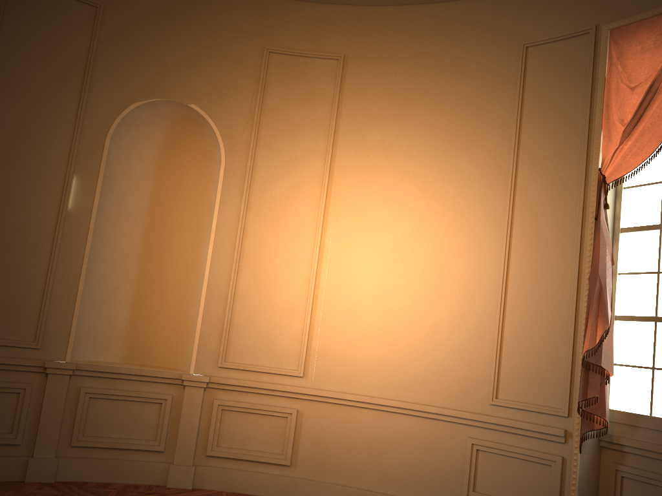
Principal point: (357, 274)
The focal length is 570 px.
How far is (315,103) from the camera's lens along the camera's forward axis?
16.4 feet

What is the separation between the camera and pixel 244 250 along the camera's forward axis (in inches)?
191

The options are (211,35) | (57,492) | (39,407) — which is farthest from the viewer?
(211,35)

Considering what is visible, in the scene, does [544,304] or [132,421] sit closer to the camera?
[544,304]

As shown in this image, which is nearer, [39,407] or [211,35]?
[39,407]

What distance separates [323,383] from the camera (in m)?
4.68

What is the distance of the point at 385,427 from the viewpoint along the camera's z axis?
14.8 ft

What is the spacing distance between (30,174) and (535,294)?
3.89 m

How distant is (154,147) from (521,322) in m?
3.51

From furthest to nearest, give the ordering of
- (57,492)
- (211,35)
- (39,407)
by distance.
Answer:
(211,35) → (39,407) → (57,492)

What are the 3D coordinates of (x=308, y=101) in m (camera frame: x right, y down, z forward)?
(-0.43, -1.52, 5.02)

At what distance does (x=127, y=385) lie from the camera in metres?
4.57

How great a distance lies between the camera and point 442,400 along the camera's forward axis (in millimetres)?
4368

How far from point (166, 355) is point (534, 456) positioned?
10.3 feet

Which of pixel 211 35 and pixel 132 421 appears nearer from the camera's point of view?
pixel 132 421

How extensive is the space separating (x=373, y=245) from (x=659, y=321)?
217 cm

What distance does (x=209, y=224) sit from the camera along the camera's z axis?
16.4ft

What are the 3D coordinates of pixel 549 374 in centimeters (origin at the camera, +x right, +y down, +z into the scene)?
(133, 69, 398)

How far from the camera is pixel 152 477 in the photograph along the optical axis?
452cm

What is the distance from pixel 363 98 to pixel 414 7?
91 cm

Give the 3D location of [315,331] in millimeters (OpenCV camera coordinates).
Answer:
(-345, 474, 4745)

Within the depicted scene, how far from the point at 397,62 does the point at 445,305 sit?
215 cm

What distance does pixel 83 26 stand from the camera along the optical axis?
461 centimetres
